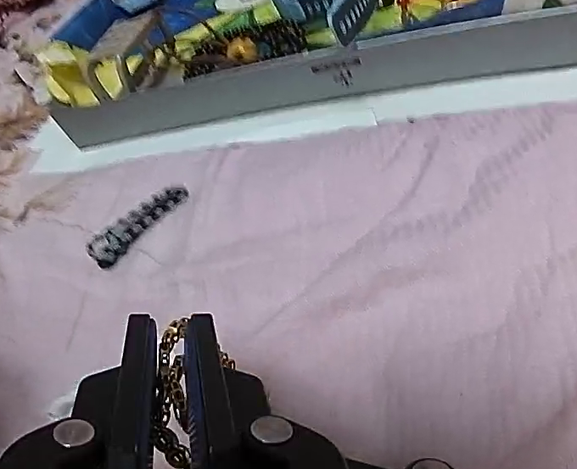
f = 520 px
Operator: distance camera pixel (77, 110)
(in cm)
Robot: Approx. 28.5 centimetres.
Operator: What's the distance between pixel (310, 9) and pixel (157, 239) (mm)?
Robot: Approx. 143 millimetres.
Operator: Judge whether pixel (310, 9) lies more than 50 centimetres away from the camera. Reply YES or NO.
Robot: NO.
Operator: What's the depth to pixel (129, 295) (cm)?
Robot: Approx. 22.2 centimetres.
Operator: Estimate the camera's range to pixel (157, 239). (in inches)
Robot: Approx. 9.4 inches.
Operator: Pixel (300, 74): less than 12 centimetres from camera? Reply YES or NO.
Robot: NO.
